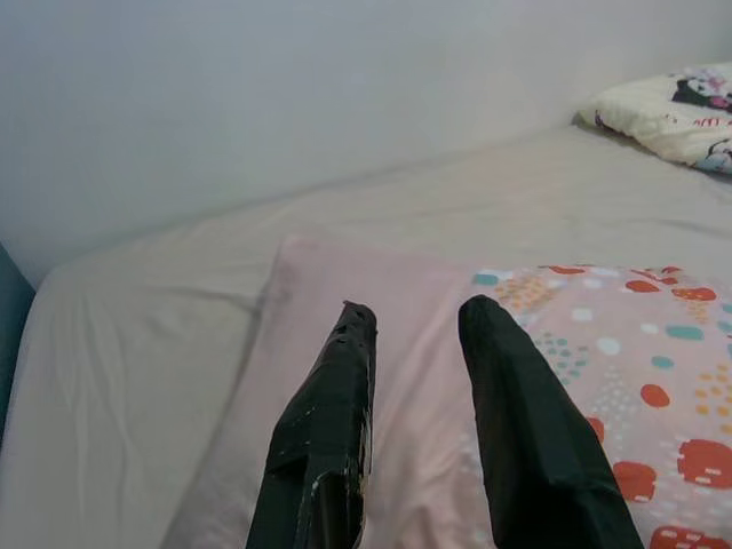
- the pillow at (x=618, y=378) depth estimate (cm): 35
- point (x=328, y=18) observed depth (cm): 81
- depth at point (x=176, y=427) (cm): 55
- depth of point (x=605, y=468) (cm): 6
- depth of point (x=633, y=174) (cm): 95
- farther target (point (x=684, y=491), point (x=231, y=422)): point (x=231, y=422)
- point (x=211, y=185) camera distance (cm): 87
